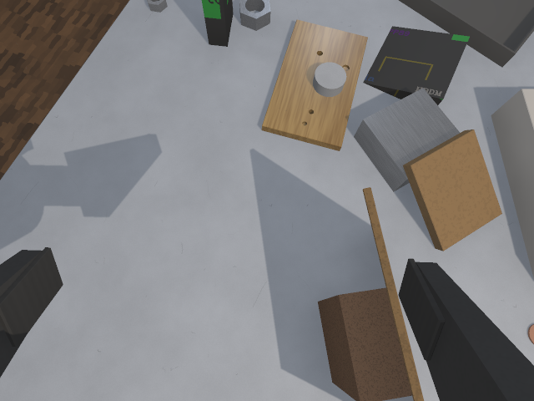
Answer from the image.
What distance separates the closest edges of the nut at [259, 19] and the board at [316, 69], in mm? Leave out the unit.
28
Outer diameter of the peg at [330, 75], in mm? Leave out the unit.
31
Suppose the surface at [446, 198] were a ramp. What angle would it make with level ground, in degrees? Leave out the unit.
28
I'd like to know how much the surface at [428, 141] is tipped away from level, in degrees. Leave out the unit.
0
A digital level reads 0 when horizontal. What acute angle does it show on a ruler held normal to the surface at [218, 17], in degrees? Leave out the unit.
0
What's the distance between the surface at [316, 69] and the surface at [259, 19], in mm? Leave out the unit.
90
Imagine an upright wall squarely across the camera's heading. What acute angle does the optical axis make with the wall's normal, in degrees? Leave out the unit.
71
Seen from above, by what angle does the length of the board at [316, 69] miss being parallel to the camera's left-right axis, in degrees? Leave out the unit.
74
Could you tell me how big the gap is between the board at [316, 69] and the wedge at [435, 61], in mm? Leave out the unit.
7
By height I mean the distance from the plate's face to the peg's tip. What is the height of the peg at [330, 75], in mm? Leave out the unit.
13
